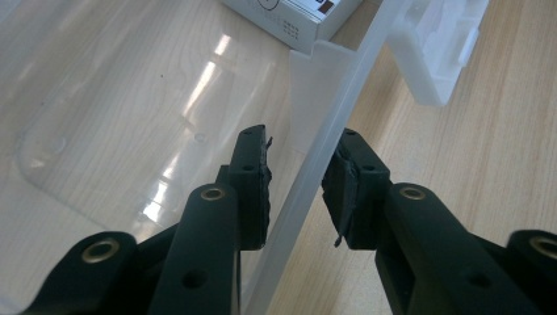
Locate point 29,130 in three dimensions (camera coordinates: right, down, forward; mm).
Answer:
(-162, -18, 184)

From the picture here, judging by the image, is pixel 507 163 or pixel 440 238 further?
pixel 507 163

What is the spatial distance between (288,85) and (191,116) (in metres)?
0.065

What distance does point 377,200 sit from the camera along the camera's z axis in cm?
8.2

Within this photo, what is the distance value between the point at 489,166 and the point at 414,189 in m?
0.125

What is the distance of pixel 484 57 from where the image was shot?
186 millimetres

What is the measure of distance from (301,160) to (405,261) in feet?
0.341

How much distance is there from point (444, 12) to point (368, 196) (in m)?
0.101

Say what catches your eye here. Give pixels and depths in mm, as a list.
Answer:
- white latch [436, 53]: 124 mm

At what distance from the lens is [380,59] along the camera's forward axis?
0.618ft

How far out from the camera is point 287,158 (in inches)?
6.81

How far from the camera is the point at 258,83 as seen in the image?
0.187m

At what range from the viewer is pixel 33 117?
0.612 feet

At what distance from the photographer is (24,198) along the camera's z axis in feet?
0.566

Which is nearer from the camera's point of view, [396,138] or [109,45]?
[396,138]

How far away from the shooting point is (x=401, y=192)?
0.254 ft

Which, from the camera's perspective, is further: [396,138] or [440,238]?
[396,138]

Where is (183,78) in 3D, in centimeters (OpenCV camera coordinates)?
(-6.4, -5.3, 19.0)
